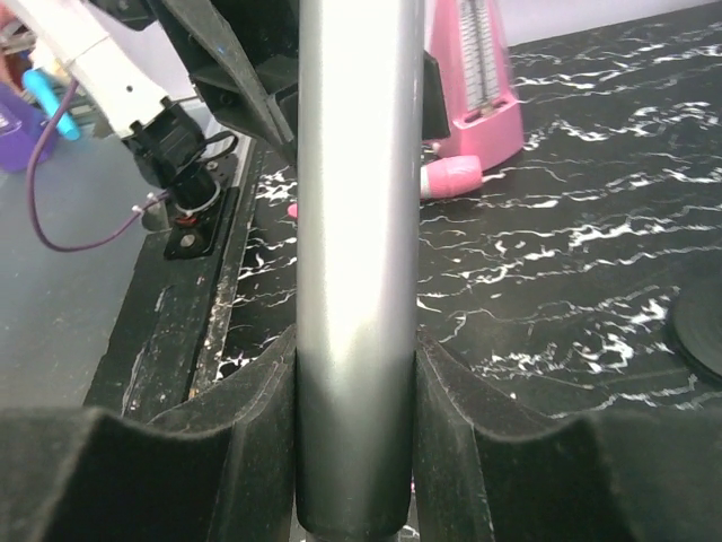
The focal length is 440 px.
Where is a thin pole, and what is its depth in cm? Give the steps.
Pixel: (362, 47)
Edge pixels: (297, 269), (416, 271)
Size in pixels = sqrt((416 - 297)^2 + (271 - 269)^2) = 119 px
Physical size: about 3.1 cm
Distance = focal length * physical size / size in pixels = 440 * 3.1 / 119 = 11.5 cm
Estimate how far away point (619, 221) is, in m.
0.454
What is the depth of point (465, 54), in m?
0.454
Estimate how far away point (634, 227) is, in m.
0.446
